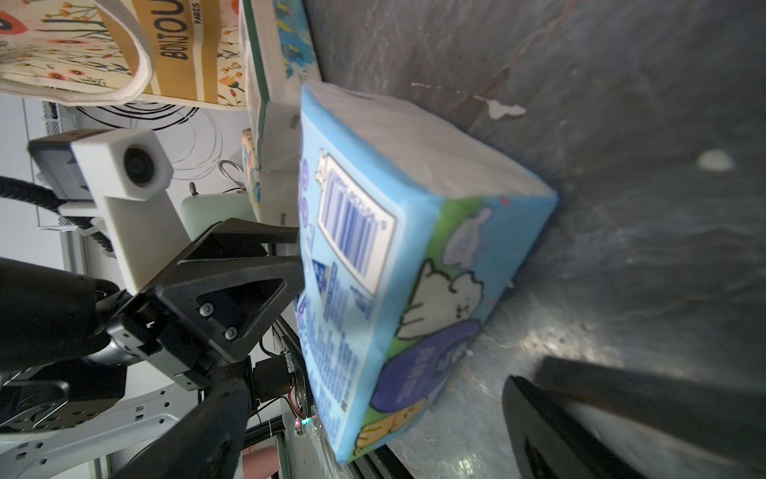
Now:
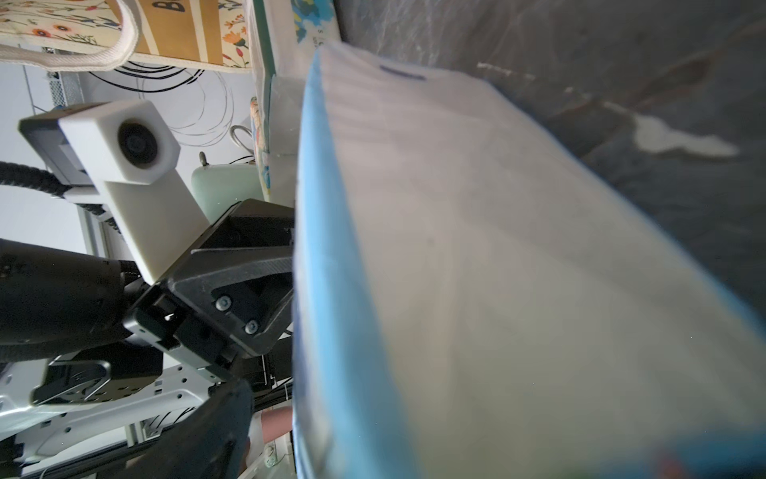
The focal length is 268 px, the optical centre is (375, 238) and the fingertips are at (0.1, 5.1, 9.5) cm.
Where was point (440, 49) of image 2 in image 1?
[389, 77]
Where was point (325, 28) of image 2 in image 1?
[308, 69]
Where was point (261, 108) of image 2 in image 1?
[255, 131]
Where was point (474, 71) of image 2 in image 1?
[410, 89]
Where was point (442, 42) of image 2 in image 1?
[390, 72]
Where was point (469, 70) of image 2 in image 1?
[407, 90]
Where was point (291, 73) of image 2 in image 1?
[282, 100]
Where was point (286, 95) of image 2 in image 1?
[277, 117]
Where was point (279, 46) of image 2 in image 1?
[272, 80]
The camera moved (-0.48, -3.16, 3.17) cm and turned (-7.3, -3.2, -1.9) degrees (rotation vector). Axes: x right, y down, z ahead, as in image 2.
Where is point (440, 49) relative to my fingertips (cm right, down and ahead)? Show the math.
Match in image 1: (389, 77)
Lens distortion: small
With the camera's turn undone = (389, 77) rotated by (7.3, 3.2, 1.9) degrees = (413, 26)
Parallax in x = 413 - 440 = -27 px
Pixels from centre = 413 - 375 = 38 px
Depth = (focal length · move right - pixels from centre · move ahead) / parallax = (268 · (-0.48) - 38 · 3.17) / (-27) = (-128.64 - 120.46) / (-27) = -249.1 / (-27) = 9.2 cm
Right of the camera ≈ 2.3 cm
Down from the camera ≈ -6.1 cm
Offset = (right, down, depth) - fingertips = (2.3, -6.1, 9.2) - (0.1, 5.1, 9.5) = (2.2, -11.2, -0.3) cm
Between the fingers? no
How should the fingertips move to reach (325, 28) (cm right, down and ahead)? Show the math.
Match in image 1: (308, 69)
Lens distortion: small, but non-square pixels can throw off triangulation
Depth by eye ≈ 17.6 cm
Right of the camera ≈ -3.3 cm
Down from the camera ≈ -12.8 cm
Offset = (right, down, depth) - fingertips = (-3.3, -12.8, 17.6) - (0.1, 5.1, 9.5) = (-3.4, -17.9, 8.1) cm
Between the fingers? no
